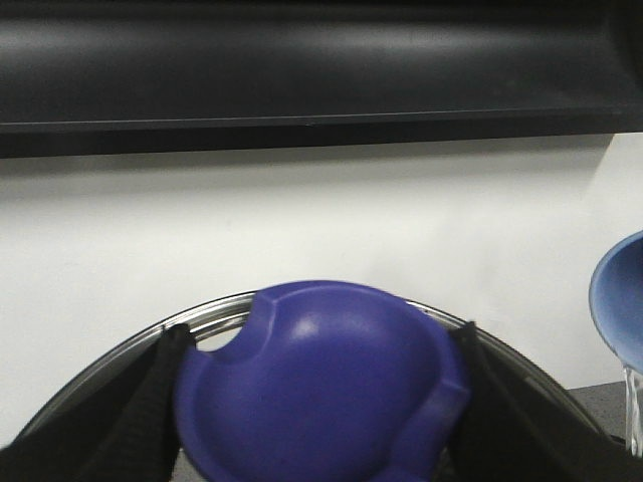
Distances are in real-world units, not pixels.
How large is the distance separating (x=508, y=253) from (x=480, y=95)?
17.9cm

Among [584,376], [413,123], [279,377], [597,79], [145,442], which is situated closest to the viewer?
[145,442]

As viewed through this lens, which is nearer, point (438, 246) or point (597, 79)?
point (597, 79)

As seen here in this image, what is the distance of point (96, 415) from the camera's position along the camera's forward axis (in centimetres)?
7.3

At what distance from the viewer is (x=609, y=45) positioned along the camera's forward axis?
0.422 meters

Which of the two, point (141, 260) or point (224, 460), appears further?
point (141, 260)

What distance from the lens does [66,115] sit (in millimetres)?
320

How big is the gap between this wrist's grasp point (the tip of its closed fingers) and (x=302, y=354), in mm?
6

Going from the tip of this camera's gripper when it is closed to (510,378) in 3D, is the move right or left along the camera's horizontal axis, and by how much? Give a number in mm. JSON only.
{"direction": "right", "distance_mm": 34}

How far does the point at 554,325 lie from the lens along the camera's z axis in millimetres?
529

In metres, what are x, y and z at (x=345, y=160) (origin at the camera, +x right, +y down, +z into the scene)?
(0.020, -0.053, 0.432)

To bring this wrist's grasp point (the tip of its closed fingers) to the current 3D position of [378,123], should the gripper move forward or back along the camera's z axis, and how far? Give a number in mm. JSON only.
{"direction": "forward", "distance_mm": 240}

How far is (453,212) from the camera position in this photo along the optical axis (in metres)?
0.468

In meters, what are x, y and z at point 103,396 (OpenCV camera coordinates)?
(-0.034, 0.027, 0.078)

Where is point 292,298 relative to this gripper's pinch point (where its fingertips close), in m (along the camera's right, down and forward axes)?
(-0.007, -0.014, 0.003)

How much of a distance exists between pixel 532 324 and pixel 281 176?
12.28 inches

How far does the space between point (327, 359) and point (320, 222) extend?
33.3cm

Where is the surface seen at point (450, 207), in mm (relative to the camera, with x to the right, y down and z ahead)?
(121, -13, 466)

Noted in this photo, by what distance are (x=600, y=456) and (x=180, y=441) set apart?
68 millimetres

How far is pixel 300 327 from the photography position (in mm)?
117

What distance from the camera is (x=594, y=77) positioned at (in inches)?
16.24

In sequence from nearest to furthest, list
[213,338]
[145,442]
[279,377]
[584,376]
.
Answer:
[145,442] < [279,377] < [213,338] < [584,376]

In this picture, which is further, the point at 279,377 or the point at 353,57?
the point at 353,57

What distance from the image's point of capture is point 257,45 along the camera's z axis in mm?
357

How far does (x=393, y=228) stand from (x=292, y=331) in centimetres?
35.3

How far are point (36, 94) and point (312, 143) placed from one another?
18.1 centimetres

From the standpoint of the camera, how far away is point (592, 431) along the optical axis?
75 mm
